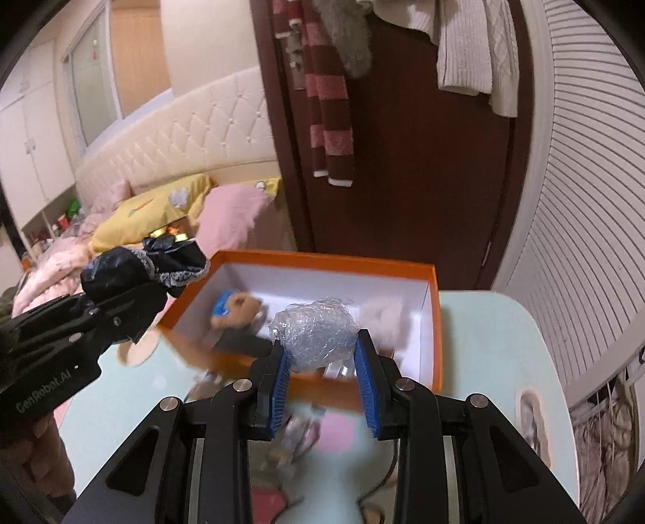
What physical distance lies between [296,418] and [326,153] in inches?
23.91

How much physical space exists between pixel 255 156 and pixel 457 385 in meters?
0.838

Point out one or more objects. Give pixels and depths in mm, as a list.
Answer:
- small brown plush [242, 310]: 249 mm
- pale blue bench [496, 343]: 212 mm
- open orange box [433, 323]: 181 mm

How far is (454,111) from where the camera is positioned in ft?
1.630

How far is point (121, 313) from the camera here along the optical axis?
0.089m

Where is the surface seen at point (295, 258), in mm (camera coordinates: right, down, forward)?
(-30, -16, 253)

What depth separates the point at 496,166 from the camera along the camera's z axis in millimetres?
557

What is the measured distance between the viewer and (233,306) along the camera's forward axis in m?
0.251

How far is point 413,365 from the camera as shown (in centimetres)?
21.0

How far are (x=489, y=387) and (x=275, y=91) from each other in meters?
0.819

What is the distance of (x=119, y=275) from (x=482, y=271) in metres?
1.000

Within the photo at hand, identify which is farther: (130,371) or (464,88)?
(464,88)

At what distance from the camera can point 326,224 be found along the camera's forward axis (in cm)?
87.5

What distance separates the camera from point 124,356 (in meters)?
0.243

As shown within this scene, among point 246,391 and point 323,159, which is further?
point 323,159

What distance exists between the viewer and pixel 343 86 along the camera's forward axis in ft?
1.573

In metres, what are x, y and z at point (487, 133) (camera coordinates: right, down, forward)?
(0.465, -0.402, 0.503)
